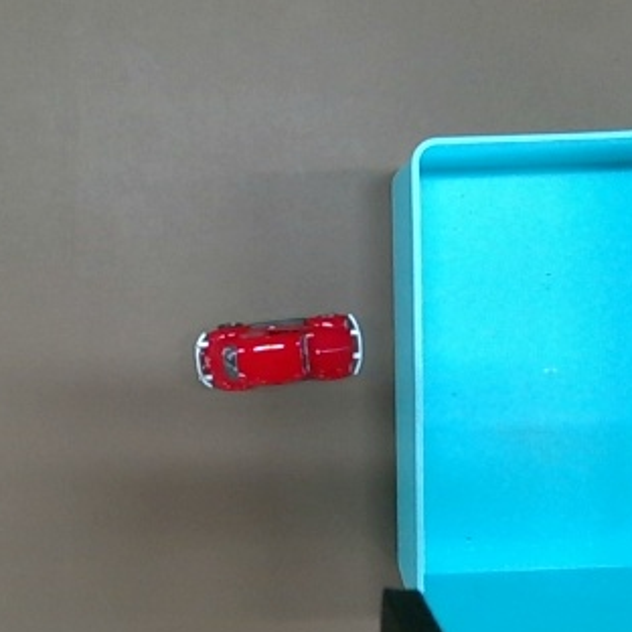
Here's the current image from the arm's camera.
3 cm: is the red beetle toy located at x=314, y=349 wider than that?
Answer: Yes.
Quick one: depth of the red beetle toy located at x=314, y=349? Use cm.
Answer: Approximately 52.7 cm.
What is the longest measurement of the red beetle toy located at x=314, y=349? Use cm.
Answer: Roughly 11.3 cm at its longest.
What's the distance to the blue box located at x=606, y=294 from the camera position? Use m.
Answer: It's roughly 0.556 m from the lens.
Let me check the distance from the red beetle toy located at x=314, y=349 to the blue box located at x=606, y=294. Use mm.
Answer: Just about 218 mm.
